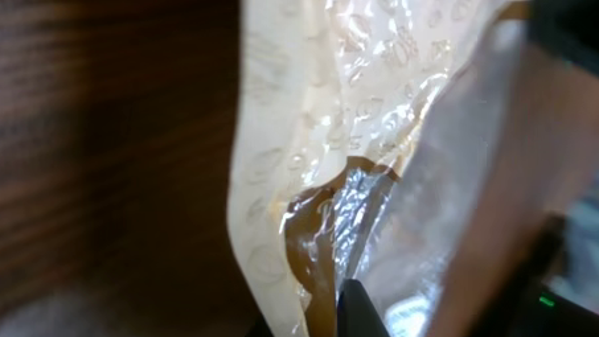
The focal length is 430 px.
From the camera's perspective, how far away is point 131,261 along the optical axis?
9.5 cm

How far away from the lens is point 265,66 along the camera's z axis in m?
0.101

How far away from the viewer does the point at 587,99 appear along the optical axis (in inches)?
16.38

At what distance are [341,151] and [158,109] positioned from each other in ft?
0.200

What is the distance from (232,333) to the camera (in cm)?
13.0

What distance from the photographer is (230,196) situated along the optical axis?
4.27 inches

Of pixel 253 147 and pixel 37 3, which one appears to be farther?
pixel 253 147

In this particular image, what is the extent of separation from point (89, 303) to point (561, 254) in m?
0.528

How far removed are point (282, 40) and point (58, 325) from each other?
3.04 inches

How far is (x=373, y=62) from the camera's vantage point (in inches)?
5.11

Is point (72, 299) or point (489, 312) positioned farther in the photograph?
point (489, 312)

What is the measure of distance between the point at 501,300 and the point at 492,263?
7.6 centimetres

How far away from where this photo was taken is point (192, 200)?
10.1 cm

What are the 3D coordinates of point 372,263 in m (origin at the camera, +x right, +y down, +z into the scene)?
(0.030, 0.039, 0.179)

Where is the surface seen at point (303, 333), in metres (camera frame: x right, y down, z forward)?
(0.001, 0.028, 0.073)

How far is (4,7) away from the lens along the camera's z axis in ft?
0.205

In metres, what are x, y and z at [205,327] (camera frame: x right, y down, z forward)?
(-0.026, 0.044, 0.120)

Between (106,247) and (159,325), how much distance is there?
2.9cm

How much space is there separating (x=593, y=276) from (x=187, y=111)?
3.541ft

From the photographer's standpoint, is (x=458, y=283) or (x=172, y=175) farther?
(x=458, y=283)

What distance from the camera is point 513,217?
0.351m

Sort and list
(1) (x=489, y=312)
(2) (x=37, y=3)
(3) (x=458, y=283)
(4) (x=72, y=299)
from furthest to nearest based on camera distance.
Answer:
(1) (x=489, y=312), (3) (x=458, y=283), (4) (x=72, y=299), (2) (x=37, y=3)

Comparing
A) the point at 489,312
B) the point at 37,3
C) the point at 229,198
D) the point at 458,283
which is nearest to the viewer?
the point at 37,3
